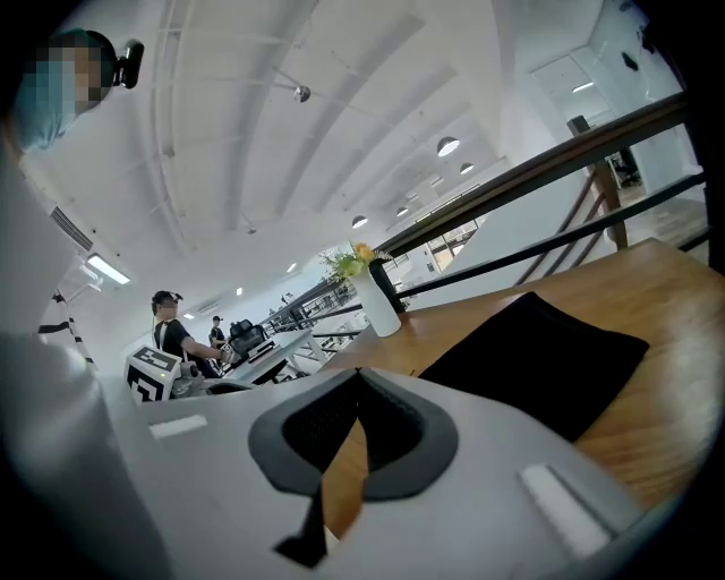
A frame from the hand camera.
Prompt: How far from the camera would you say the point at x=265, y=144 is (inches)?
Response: 91.9

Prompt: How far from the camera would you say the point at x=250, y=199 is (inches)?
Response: 129.5

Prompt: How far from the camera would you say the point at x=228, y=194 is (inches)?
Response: 111.2

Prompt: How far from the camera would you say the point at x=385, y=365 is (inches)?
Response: 16.8

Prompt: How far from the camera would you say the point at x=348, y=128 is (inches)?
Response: 108.4

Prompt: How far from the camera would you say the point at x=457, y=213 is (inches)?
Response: 19.1

